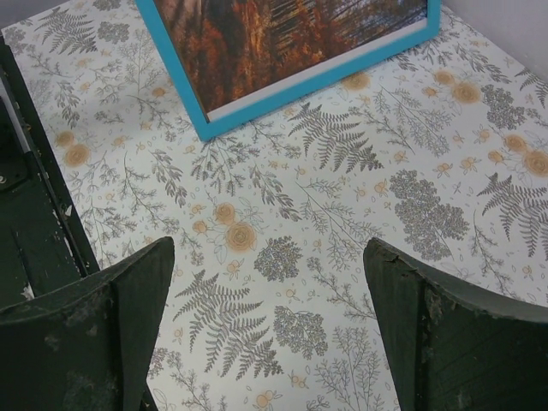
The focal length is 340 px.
- extra camera distance the spot at <198, 247> compared to the spot at <148, 308>: 12.8 in
- the spot at <94, 25> distance from viewpoint: 24.5 in
- distance the spot at <62, 353> to the spot at <148, 308>: 1.9 in
- the spot at <238, 75> distance from viewpoint: 18.8 in
- the spot at <544, 174> range from camera: 18.0 in
- deeper object, the spot at <262, 153> vs the spot at <62, 353>: the spot at <262, 153>
- the spot at <94, 25> to the spot at <544, 174> straight line: 30.9 in
- distance the spot at <198, 247> to the spot at <262, 153>: 6.4 in
